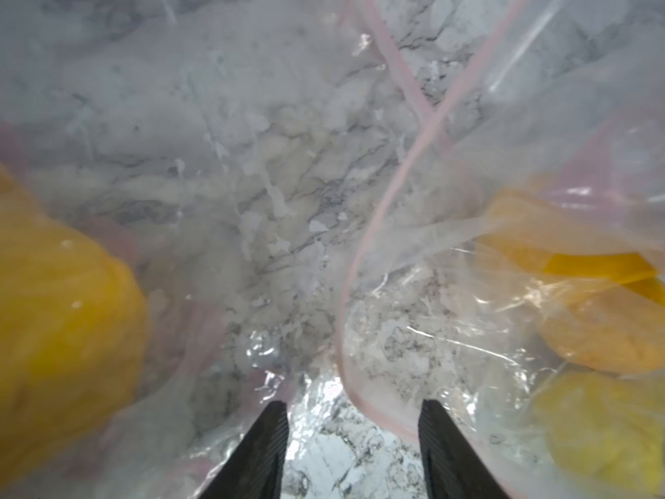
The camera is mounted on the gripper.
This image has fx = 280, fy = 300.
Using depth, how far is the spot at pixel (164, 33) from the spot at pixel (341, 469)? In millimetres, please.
192 millimetres
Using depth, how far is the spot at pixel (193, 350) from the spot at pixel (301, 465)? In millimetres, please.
70 millimetres
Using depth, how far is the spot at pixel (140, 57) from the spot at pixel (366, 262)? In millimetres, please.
120 millimetres
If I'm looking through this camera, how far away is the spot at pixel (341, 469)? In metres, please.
0.135 metres
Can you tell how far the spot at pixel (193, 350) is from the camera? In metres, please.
0.113 metres
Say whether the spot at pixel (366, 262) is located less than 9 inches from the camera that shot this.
yes
